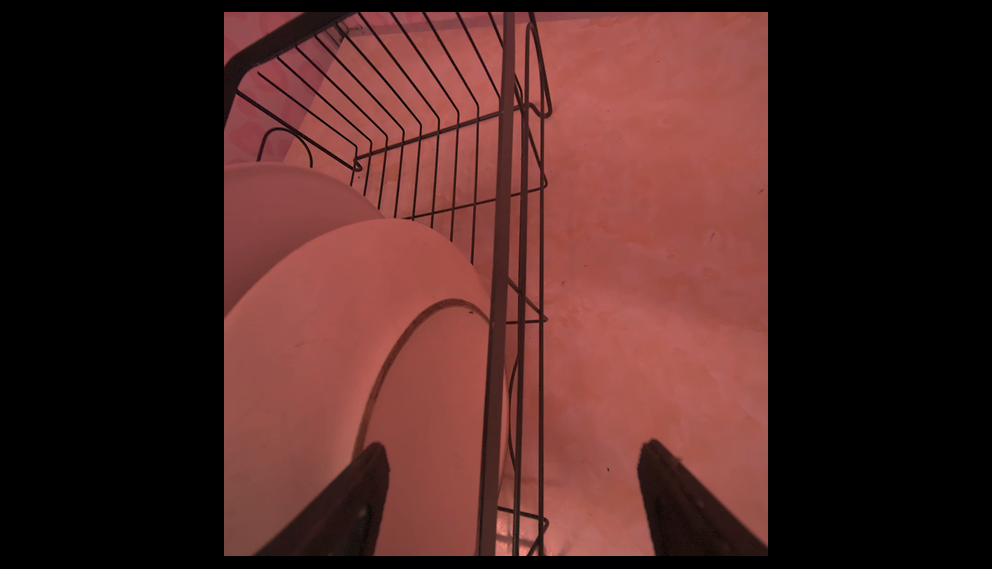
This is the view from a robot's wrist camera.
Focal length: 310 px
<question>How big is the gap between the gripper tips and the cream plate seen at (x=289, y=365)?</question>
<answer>7.5 cm</answer>
